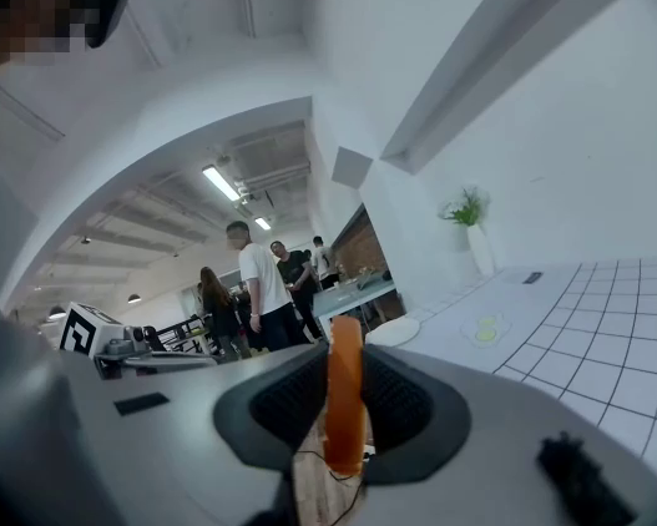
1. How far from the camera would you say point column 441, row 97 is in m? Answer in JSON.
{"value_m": 0.49}
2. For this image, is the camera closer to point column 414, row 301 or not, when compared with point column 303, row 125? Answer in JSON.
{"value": true}
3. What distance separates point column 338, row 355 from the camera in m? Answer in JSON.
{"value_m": 0.11}
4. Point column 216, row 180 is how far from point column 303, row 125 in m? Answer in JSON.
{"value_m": 1.60}
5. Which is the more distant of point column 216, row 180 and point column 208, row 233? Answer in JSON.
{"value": "point column 208, row 233"}
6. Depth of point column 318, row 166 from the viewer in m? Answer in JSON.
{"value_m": 2.60}
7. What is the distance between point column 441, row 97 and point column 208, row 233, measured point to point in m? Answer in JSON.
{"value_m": 6.78}
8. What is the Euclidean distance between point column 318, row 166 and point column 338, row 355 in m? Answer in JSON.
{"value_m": 2.91}
